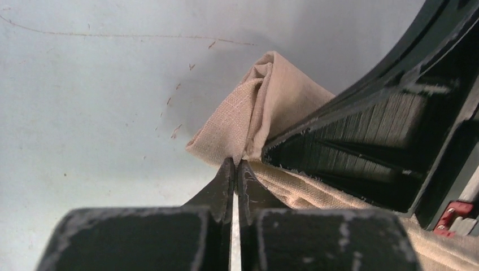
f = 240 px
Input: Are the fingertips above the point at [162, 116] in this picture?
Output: no
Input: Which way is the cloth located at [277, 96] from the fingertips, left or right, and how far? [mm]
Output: right 22
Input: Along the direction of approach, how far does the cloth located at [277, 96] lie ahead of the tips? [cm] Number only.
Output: 2.3
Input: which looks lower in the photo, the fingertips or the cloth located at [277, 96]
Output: the fingertips
